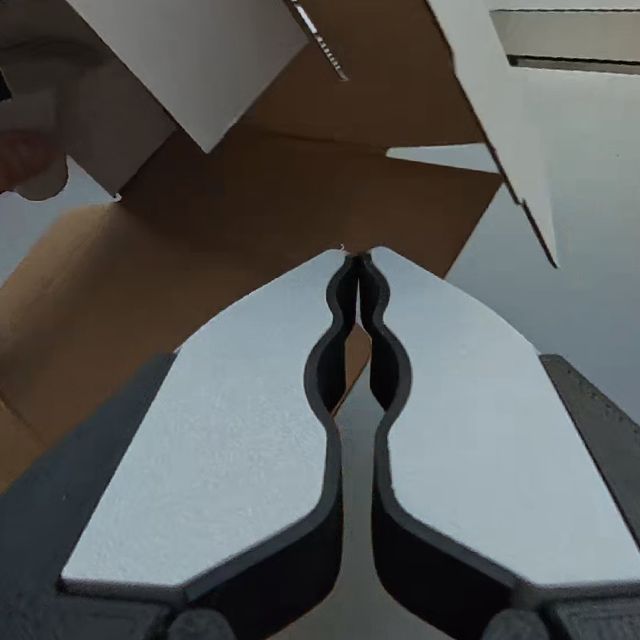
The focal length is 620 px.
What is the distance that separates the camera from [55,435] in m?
0.24

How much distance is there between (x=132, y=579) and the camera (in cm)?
6.7

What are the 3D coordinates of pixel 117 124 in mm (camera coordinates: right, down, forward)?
(-94, -95, 295)

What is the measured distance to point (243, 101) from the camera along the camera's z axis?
16.8 cm

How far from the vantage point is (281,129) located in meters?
0.25

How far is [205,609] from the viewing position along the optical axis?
64 millimetres

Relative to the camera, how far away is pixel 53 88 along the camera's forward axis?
257mm

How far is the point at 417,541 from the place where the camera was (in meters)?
0.07

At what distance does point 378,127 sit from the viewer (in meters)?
0.20

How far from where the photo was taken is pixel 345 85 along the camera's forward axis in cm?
18.8
